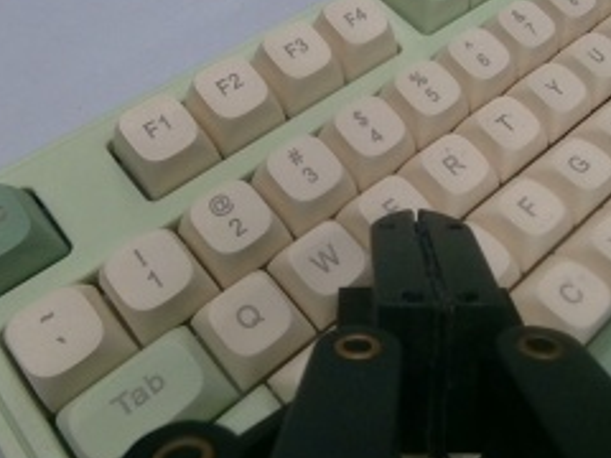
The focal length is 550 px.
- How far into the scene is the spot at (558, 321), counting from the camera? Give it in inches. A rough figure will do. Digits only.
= 4
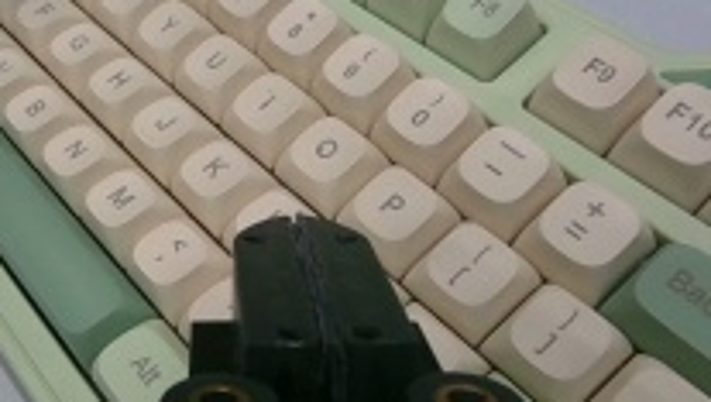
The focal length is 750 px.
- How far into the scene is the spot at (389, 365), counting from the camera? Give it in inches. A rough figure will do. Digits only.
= 3
